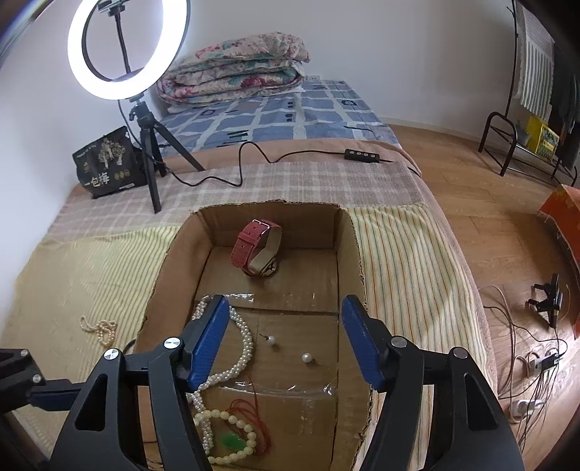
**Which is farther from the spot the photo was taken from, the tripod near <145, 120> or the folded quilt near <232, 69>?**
The folded quilt is farther.

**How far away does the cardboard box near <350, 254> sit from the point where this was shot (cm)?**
Maybe 19.2 centimeters.

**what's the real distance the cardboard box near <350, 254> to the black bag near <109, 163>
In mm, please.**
536 millimeters

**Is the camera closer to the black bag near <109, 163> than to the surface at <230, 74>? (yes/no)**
Yes

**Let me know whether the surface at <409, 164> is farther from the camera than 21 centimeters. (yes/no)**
Yes

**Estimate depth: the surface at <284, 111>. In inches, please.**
I'd estimate 26.8 inches.

